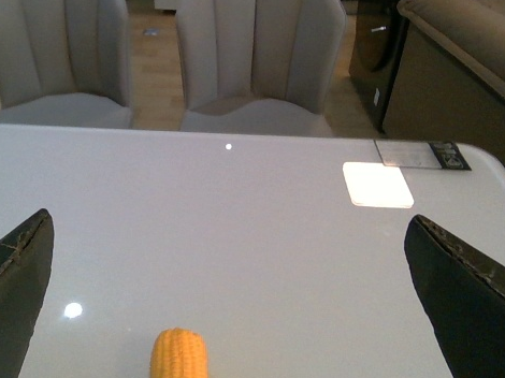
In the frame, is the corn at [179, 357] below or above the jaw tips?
below
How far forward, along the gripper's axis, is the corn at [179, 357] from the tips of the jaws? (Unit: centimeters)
13.8
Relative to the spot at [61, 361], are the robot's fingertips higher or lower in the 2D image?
higher
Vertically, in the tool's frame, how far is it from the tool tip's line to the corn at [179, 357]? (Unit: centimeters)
down 27.2
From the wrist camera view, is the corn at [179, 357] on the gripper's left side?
yes
